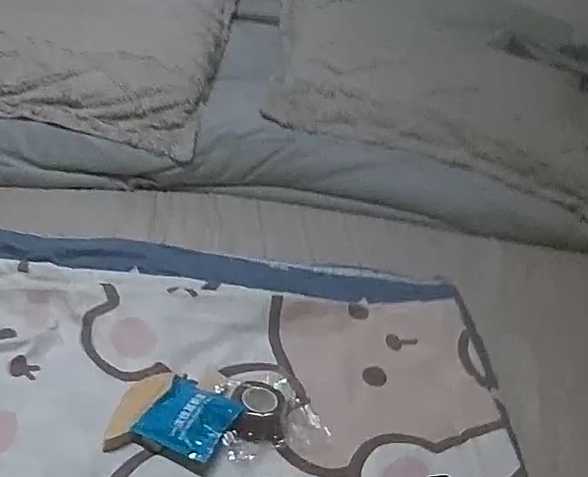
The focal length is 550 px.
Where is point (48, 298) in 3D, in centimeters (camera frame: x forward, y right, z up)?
(49.7, -23.6, -5.5)

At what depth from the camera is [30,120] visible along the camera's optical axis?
0.772 metres

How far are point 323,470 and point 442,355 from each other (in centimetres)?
20.0

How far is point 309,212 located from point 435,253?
199mm

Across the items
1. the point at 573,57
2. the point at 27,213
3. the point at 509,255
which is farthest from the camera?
the point at 573,57

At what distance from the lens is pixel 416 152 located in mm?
891

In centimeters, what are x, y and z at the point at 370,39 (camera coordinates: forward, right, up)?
(94.2, 14.6, 35.3)

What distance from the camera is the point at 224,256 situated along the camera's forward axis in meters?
0.650

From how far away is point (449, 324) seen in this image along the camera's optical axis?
0.581m

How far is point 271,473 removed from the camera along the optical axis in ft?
1.311

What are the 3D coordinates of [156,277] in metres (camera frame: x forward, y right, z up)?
(0.543, -0.137, -0.038)

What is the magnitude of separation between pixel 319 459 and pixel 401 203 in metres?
0.532

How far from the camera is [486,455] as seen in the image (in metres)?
0.446

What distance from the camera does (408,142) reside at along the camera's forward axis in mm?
890

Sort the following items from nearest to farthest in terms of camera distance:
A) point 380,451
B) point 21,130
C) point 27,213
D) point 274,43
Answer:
point 380,451
point 27,213
point 21,130
point 274,43

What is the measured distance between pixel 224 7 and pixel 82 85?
1.211 ft

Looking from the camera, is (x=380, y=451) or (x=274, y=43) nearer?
(x=380, y=451)

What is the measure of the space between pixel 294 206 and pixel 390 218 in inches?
6.14

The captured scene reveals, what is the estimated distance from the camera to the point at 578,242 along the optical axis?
2.973 ft

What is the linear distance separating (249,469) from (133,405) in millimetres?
106

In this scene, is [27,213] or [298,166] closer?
[27,213]

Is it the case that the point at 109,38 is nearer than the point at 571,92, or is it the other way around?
the point at 109,38

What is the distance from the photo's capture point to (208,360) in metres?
0.492
